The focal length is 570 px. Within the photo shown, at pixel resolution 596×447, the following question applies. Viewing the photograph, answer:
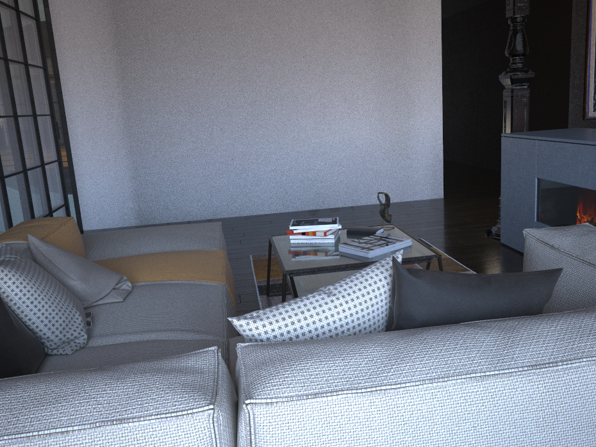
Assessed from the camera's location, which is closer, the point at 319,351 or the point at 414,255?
the point at 319,351

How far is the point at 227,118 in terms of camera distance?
596 centimetres

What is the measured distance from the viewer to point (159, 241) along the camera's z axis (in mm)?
3457

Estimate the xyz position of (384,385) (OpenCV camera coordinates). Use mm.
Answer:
(159, 300, 1043)

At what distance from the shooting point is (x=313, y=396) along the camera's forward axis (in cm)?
101

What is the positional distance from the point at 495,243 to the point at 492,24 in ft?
16.0

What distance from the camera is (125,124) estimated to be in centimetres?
584

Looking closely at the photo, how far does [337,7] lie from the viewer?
589 cm

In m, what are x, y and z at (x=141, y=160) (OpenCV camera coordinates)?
(-1.62, -0.65, 5.93)

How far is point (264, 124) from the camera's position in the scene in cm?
602

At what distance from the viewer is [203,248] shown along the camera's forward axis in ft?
11.0

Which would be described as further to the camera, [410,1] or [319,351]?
[410,1]

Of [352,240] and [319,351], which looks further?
[352,240]

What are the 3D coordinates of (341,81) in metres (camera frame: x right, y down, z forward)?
(0.47, -1.51, 6.04)

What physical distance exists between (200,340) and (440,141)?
4.94 meters

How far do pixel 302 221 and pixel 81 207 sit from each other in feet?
11.7

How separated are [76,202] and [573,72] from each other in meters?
5.62

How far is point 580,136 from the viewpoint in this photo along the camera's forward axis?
3.48 m

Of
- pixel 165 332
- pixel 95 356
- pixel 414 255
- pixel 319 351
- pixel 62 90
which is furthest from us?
pixel 62 90

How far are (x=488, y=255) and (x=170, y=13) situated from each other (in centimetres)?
387

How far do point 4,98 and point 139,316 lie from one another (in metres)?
2.43

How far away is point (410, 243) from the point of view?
288 cm

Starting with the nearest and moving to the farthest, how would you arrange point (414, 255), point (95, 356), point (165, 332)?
point (95, 356), point (165, 332), point (414, 255)
